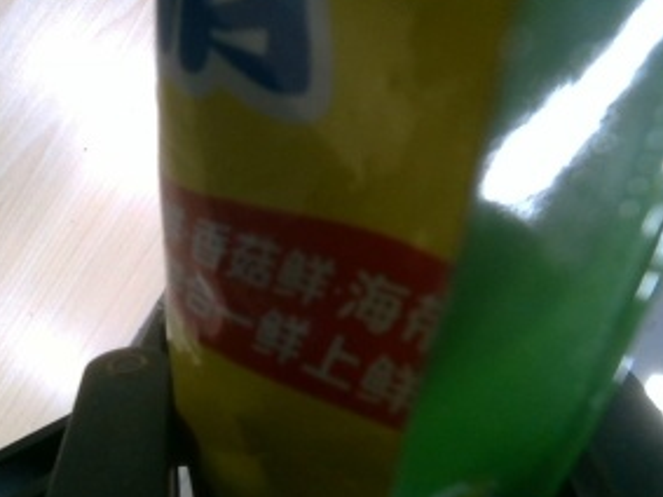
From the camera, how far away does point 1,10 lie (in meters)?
0.175

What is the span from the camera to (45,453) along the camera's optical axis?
6.7 cm

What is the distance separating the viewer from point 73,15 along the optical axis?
0.203 metres

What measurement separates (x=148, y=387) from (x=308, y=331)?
0.030m

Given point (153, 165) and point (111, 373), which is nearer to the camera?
point (111, 373)

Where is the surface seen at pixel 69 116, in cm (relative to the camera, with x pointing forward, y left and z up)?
(23.2, 12.6, 6.4)

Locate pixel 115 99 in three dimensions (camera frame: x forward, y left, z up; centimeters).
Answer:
(25.4, 11.2, 7.8)

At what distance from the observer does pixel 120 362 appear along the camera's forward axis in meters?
0.074

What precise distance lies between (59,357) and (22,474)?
33.8cm

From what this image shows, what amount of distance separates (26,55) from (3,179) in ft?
0.194

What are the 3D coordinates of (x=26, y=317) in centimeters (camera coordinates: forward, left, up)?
(29.5, 18.7, -4.3)

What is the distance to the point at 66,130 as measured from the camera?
23.5 centimetres

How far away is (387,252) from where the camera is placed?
0.161ft

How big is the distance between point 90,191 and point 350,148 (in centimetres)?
27.2

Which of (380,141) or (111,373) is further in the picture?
(111,373)

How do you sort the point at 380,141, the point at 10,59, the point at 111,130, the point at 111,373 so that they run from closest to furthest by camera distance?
the point at 380,141, the point at 111,373, the point at 10,59, the point at 111,130

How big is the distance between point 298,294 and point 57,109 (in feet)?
0.727

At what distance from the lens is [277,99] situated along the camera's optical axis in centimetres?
4.7

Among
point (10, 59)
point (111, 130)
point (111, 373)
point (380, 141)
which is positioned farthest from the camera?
point (111, 130)

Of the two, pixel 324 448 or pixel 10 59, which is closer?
pixel 324 448

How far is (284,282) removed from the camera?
5.2 cm

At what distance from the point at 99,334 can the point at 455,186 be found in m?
0.404

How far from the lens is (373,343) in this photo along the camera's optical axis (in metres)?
0.052
